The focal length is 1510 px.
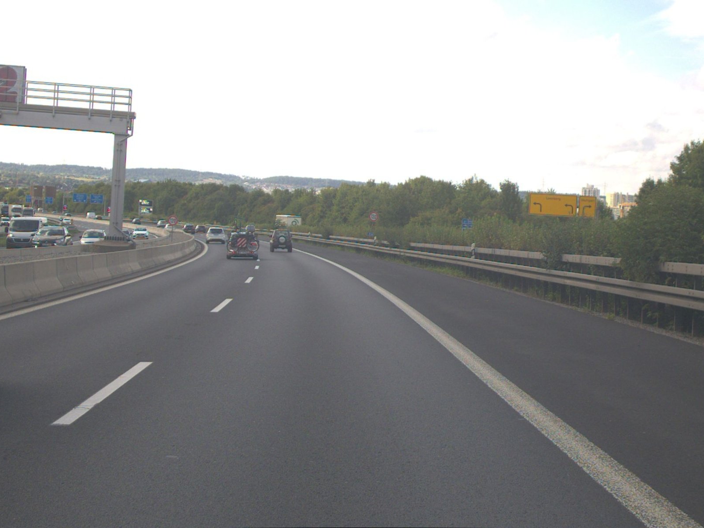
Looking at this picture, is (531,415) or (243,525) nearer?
(243,525)

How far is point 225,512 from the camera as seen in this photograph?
27.6ft

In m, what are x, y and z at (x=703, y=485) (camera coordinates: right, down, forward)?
(2.19, 1.37, 9.39)

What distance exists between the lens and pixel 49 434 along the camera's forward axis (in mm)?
11510

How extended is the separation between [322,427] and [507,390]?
3458 mm

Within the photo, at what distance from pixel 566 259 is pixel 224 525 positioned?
30886mm

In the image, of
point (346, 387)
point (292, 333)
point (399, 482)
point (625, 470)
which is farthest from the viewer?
point (292, 333)

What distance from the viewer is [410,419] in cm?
1267

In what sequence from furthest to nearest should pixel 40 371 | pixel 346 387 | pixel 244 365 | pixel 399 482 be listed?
pixel 244 365 → pixel 40 371 → pixel 346 387 → pixel 399 482

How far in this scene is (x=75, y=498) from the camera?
879 cm

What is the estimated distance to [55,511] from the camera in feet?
27.6

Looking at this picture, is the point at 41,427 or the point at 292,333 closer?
the point at 41,427

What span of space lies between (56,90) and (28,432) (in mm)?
54426

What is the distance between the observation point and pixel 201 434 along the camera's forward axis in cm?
1165

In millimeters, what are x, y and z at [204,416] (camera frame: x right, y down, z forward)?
(-1231, 1267, 12623)

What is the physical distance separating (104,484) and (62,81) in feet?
184

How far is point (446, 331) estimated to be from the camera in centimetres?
2407

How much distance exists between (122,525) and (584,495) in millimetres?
2802

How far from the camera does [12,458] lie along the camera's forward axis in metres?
10.4

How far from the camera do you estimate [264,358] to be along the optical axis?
61.2 ft

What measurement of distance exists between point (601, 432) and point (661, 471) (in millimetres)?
2034

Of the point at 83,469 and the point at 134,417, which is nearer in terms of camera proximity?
the point at 83,469

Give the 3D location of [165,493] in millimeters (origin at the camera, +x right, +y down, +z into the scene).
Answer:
(-1129, 1375, 9126)
